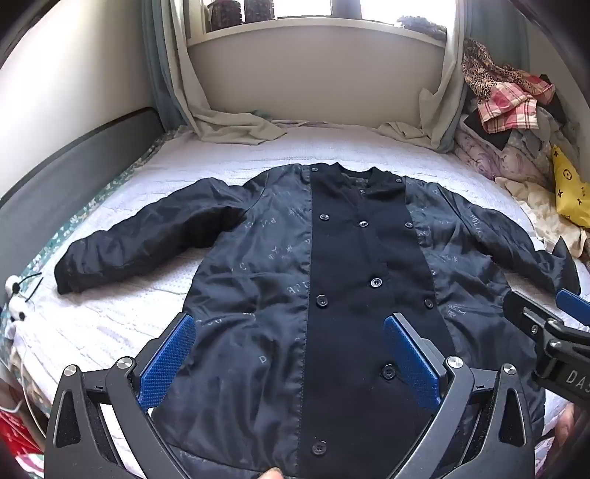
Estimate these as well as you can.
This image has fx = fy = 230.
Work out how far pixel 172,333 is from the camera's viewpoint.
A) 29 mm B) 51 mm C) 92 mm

C)

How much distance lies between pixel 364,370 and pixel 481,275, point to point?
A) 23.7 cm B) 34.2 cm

A)

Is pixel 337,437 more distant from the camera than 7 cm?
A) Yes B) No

A)

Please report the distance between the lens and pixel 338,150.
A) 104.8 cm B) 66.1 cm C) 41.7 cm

B)

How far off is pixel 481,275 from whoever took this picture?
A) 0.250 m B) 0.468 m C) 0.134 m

A)

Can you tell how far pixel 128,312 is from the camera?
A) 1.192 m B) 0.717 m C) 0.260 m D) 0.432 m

C)

